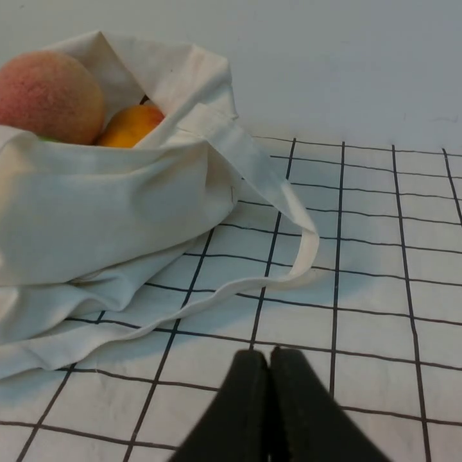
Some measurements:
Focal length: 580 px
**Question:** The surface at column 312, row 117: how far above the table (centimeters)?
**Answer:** 2.3 centimetres.

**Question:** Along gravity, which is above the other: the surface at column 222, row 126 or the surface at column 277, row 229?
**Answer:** The surface at column 222, row 126.

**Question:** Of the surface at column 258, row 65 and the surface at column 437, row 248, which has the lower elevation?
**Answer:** The surface at column 437, row 248.

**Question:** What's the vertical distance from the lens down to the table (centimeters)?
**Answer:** 25.2 centimetres.

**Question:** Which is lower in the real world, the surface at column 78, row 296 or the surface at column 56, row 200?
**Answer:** The surface at column 78, row 296.

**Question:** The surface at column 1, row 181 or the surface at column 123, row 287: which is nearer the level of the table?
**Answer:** The surface at column 123, row 287.

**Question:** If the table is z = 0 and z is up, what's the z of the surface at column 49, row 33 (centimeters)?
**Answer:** 8.7 centimetres.

